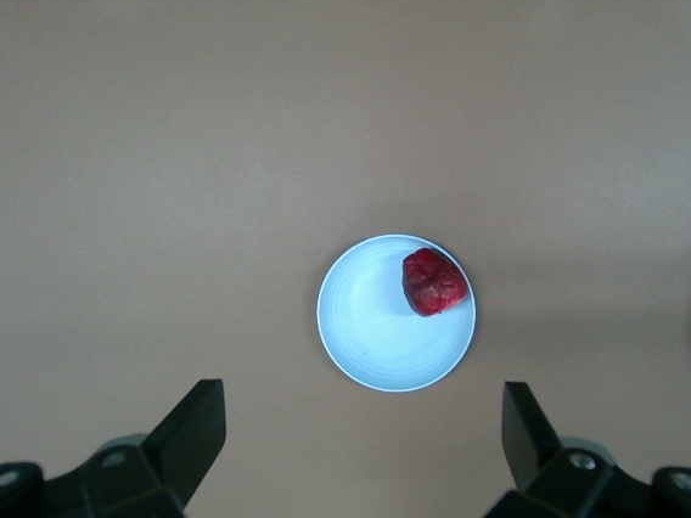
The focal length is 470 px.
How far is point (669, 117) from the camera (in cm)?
61.2
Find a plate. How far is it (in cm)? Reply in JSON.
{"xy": [391, 348], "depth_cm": 61.7}
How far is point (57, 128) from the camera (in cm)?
62.5
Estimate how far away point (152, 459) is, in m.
0.112
